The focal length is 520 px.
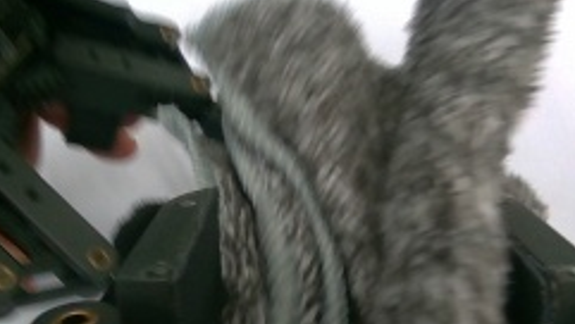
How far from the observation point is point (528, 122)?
0.826ft

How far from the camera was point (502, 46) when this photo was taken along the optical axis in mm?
95

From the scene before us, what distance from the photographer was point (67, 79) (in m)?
0.16

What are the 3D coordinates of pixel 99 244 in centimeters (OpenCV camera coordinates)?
(-4.8, 2.1, 13.3)

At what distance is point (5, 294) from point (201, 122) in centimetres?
8.0

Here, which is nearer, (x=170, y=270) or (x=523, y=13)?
(x=170, y=270)

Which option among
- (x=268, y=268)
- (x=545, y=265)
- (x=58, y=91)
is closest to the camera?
(x=545, y=265)

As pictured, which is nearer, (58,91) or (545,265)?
(545,265)

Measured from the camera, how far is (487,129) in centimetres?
9.0

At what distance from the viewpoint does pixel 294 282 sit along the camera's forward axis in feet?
0.39

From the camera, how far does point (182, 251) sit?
79 millimetres

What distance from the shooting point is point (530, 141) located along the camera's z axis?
0.25 m

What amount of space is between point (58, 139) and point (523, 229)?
27.5cm

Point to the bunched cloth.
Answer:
(387, 270)

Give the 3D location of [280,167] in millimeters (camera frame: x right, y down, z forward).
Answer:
(-2, 2, 154)

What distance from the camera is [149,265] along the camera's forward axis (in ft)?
0.24
